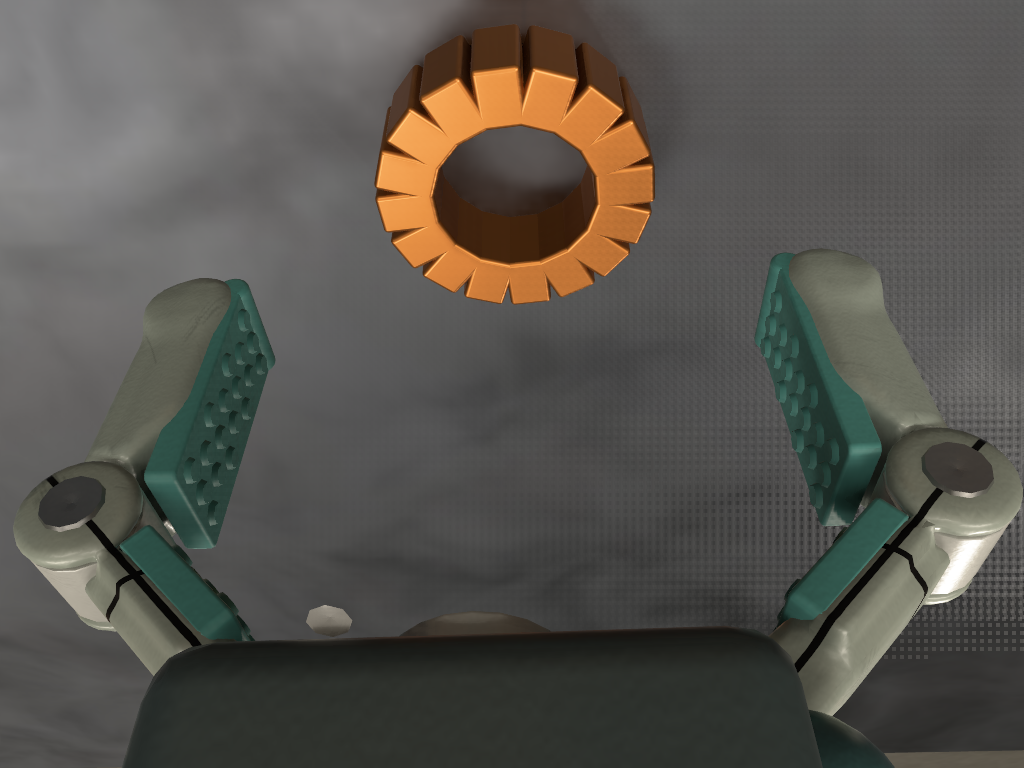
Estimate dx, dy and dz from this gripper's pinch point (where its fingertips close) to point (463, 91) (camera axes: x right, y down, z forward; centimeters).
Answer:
(-0.8, -4.1, 3.3)

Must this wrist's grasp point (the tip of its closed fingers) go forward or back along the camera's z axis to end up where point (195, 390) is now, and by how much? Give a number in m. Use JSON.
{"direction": "back", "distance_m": 0.019}

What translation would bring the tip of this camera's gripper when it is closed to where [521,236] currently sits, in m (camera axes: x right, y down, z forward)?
(0.002, -0.021, 0.068)

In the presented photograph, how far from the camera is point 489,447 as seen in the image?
10.08 inches

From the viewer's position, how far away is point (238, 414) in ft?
0.359

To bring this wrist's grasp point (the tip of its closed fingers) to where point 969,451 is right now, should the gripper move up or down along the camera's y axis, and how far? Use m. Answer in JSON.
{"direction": "down", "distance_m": 0.018}

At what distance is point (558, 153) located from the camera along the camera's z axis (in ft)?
0.599

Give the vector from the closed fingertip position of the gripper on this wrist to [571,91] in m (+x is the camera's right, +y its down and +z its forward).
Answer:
(0.011, -0.042, 0.033)

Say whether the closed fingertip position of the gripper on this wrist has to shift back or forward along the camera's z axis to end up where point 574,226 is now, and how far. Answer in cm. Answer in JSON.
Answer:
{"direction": "forward", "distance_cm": 6.1}

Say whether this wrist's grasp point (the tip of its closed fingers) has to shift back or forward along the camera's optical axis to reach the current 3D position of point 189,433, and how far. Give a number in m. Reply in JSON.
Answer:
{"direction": "back", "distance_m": 0.023}

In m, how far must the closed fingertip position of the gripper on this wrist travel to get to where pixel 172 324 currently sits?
0.045

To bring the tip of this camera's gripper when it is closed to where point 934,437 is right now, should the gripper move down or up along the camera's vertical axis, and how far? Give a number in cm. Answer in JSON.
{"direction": "down", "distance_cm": 1.7}

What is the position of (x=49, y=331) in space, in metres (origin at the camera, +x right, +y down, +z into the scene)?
(-0.120, -0.014, 0.220)

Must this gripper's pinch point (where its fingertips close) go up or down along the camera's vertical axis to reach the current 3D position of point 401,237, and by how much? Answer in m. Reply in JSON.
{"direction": "up", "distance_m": 0.019}

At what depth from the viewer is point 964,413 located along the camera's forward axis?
0.808ft

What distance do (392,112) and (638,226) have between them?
0.054 meters

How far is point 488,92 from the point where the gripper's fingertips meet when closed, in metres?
0.053

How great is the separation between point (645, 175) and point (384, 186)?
51 millimetres

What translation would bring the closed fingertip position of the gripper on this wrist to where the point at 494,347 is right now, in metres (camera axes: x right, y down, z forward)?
(-0.004, 0.002, 0.106)

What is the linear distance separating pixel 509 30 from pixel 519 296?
0.182 ft
